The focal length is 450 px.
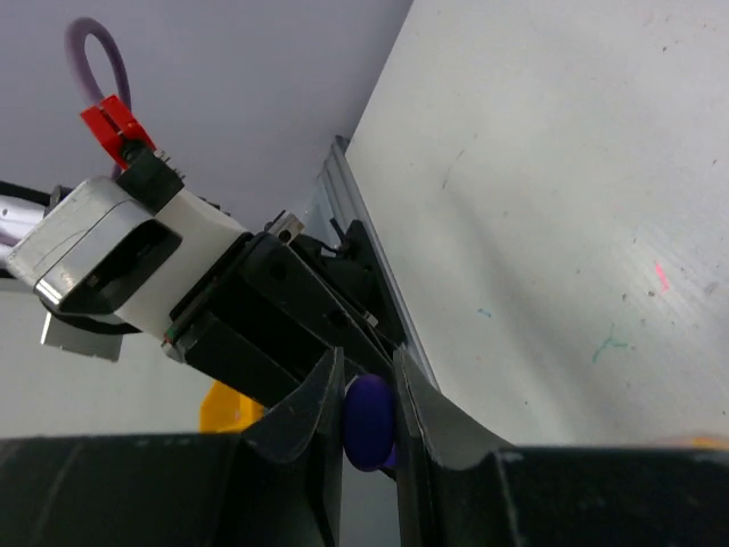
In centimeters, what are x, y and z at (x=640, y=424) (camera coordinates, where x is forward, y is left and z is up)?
(23.9, -14.4, -7.8)

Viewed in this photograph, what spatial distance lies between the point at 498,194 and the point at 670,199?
5.51 inches

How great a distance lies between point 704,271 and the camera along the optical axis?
0.22m

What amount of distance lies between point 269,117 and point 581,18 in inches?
18.23

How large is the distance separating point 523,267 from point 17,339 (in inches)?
33.31

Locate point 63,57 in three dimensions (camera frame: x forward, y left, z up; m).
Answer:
(0.538, 0.377, 0.271)

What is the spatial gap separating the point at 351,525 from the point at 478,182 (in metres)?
0.40

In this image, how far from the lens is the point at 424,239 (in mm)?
454

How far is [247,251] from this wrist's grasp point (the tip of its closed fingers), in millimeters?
67

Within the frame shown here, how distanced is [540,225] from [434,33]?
0.30 meters

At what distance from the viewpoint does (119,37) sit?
54.2 centimetres

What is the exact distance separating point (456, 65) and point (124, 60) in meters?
0.42

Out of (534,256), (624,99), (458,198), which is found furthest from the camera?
(458,198)

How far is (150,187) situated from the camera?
0.482 ft

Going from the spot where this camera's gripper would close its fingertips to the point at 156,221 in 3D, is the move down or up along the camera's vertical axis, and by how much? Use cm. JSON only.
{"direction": "up", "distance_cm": 3.9}

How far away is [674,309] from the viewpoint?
232 mm

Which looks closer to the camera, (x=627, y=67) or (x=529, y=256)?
(x=627, y=67)

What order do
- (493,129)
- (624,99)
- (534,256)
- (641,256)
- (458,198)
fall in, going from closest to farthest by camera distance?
(641,256) → (624,99) → (534,256) → (493,129) → (458,198)

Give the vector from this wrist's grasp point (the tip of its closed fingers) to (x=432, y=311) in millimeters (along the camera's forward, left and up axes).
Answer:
(274, -57, -11)

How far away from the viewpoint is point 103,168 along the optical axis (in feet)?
2.13

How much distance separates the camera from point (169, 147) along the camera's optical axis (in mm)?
656

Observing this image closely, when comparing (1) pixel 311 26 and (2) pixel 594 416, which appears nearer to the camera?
(2) pixel 594 416

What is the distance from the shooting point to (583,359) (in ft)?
0.90

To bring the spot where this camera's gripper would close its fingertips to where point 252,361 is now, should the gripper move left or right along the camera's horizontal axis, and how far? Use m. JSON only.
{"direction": "left", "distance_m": 0.048}

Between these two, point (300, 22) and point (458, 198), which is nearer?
point (458, 198)

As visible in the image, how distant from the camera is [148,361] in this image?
0.85m

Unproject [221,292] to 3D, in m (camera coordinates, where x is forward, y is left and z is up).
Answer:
(0.182, 0.062, -0.005)
